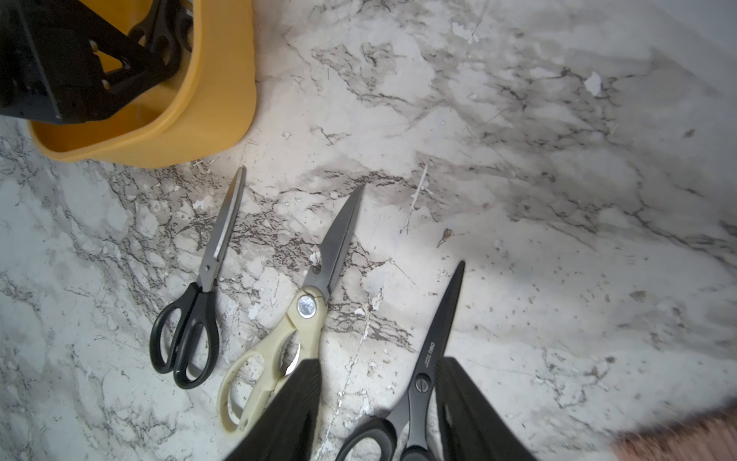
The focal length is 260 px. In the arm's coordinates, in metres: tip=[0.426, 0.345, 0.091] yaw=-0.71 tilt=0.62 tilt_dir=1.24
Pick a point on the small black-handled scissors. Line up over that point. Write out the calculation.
Small black-handled scissors: pixel (195, 303)
Going straight down, the gripper lands at: (399, 326)
Error right in the image: about -0.158 m
Error up in the image: about 0.007 m
Image right, in the arm's axes = (cos(yaw), sin(yaw)) = (cos(-0.71), sin(-0.71)) = (0.758, -0.652)
Image up, in the arm's axes = (-sin(yaw), cos(yaw)) = (0.652, 0.758)
Move = error right * image right + error up * image up = -0.158 * (0.758, -0.652) + 0.007 * (0.652, 0.758) = (-0.115, 0.108) m
Target = tip + move = (0.426, 0.345) + (-0.115, 0.108) = (0.311, 0.453) m
Distance to move = sqrt((-0.115)^2 + 0.108^2) = 0.158 m
Lined up already (within 0.02 m)? 0.158 >= 0.02, so no
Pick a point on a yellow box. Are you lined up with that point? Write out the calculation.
Yellow box: pixel (190, 117)
Going straight down, the gripper lands at: (399, 326)
Error right in the image: about -0.117 m
Error up in the image: about 0.118 m
Image right, in the arm's axes = (cos(yaw), sin(yaw)) = (cos(-0.71), sin(-0.71)) = (0.758, -0.652)
Image up, in the arm's axes = (-sin(yaw), cos(yaw)) = (0.652, 0.758)
Move = error right * image right + error up * image up = -0.117 * (0.758, -0.652) + 0.118 * (0.652, 0.758) = (-0.012, 0.166) m
Target = tip + move = (0.426, 0.345) + (-0.012, 0.166) = (0.414, 0.511) m
Distance to move = sqrt((-0.012)^2 + 0.166^2) = 0.166 m
Lined up (within 0.02 m)? 0.166 >= 0.02, so no
